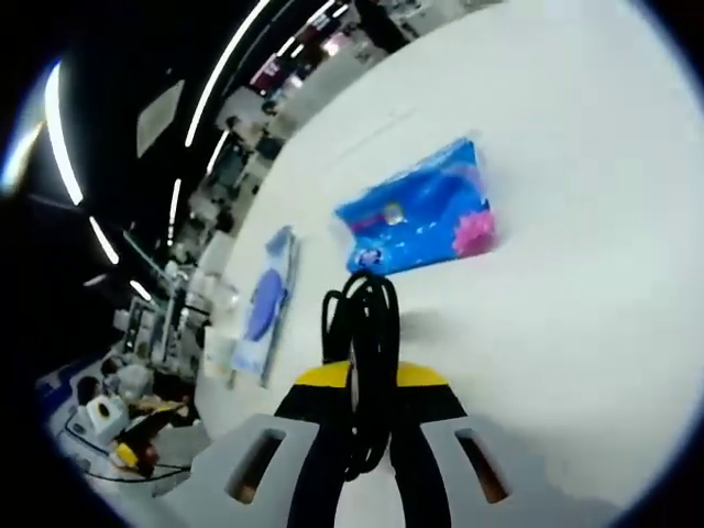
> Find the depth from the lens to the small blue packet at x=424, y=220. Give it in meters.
~0.174m
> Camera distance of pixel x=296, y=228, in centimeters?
~36.9cm
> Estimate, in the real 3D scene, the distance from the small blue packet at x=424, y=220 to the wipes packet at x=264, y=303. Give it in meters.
~0.246m
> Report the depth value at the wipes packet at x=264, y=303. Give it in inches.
~11.9in
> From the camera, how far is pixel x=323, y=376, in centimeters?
~8.8cm
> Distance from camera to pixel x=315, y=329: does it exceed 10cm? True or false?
true
